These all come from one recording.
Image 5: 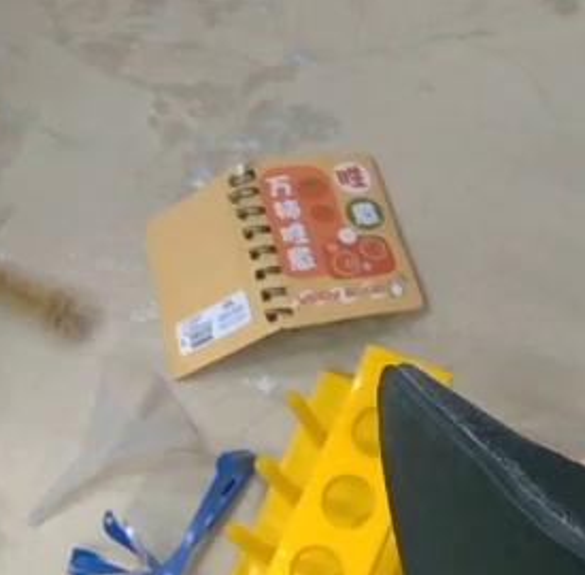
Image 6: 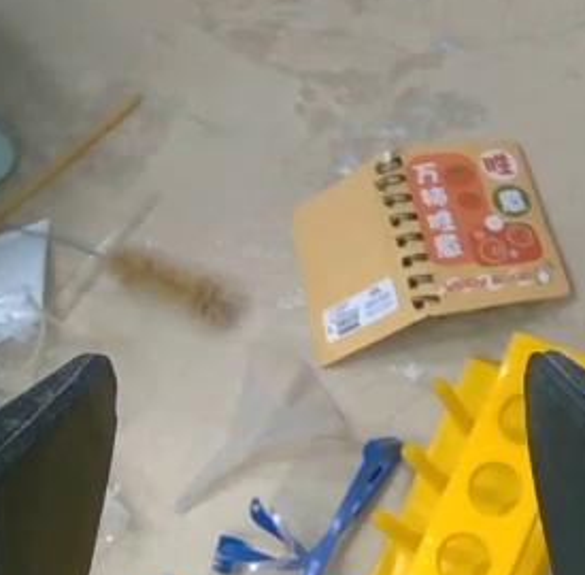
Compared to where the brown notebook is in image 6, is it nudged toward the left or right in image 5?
left
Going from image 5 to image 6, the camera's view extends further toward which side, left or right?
left
